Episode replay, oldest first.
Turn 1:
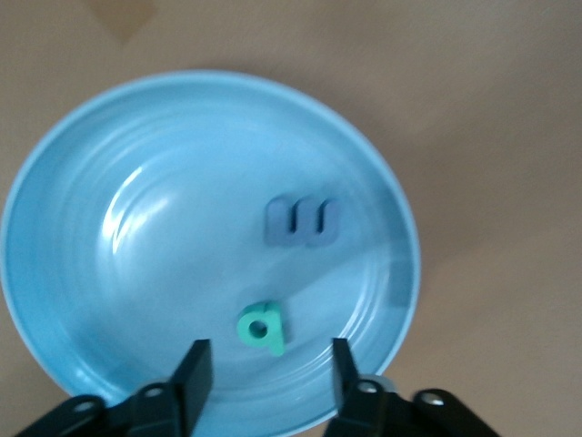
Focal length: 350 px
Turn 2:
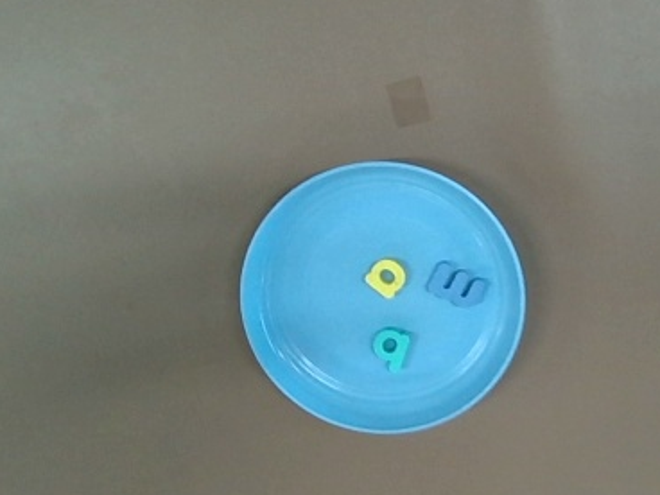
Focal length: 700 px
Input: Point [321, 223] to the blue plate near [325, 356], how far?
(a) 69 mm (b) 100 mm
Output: b
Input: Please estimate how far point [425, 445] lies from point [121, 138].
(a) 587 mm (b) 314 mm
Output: b
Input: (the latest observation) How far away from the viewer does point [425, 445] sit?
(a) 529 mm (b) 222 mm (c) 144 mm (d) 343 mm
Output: a
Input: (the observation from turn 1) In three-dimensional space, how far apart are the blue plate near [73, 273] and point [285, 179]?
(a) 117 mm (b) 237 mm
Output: a
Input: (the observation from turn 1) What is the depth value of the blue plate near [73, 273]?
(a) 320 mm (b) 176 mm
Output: b
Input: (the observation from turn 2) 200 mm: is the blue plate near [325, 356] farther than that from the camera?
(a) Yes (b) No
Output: a
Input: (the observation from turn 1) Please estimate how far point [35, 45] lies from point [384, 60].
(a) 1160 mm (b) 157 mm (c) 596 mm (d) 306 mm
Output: b
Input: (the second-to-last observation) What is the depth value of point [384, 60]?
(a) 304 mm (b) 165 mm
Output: b
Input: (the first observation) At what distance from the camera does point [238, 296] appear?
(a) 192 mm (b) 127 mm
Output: a
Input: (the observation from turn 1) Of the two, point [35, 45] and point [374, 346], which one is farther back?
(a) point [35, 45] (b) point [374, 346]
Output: b
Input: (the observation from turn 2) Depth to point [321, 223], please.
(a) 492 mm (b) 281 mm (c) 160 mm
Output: a
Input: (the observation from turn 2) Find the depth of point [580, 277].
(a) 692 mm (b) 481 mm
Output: b
